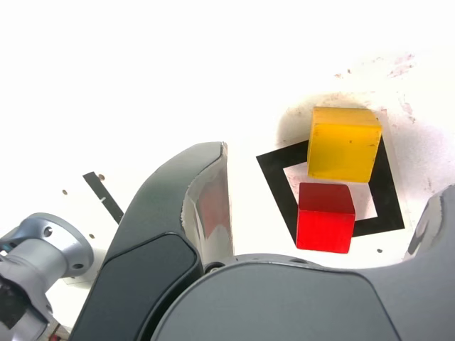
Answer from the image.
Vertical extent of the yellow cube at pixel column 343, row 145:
3.9 cm.
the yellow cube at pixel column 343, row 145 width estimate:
4.1 cm.
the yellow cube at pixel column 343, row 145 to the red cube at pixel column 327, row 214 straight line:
5.4 cm.
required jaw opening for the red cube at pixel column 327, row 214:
4.0 cm.
